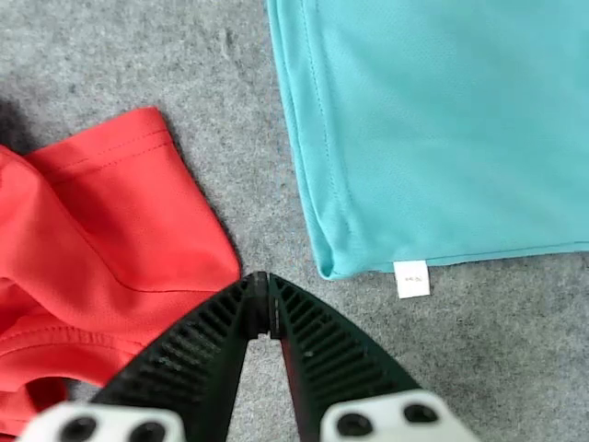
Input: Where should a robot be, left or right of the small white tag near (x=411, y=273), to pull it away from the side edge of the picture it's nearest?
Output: left
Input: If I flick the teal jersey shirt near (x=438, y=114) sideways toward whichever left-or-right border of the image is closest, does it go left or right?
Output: right
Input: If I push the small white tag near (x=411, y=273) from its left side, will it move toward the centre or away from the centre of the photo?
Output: away from the centre
